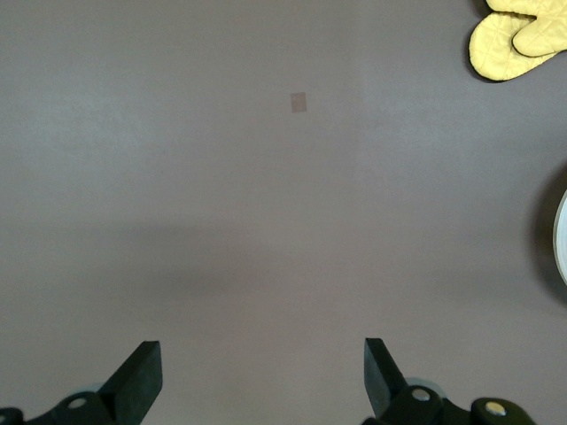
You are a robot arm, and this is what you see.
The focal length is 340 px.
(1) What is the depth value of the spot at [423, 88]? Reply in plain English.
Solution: The range from the camera to the spot at [423, 88] is 20.9in.
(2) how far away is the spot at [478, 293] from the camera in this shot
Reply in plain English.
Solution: The distance from the camera to the spot at [478, 293] comes out to 22.6in.
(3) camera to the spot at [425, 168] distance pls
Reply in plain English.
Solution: The spot at [425, 168] is at a depth of 21.6in.
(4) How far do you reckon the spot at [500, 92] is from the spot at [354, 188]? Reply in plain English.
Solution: The segment joining the spot at [500, 92] and the spot at [354, 188] has a length of 10.5in.
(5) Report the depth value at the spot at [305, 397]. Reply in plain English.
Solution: The spot at [305, 397] appears at a camera distance of 24.2in.
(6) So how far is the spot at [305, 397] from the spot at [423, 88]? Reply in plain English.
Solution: Between the spot at [305, 397] and the spot at [423, 88], the distance is 22.2in.
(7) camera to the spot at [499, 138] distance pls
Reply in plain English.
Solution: Looking through the camera, the spot at [499, 138] is about 21.2in away.
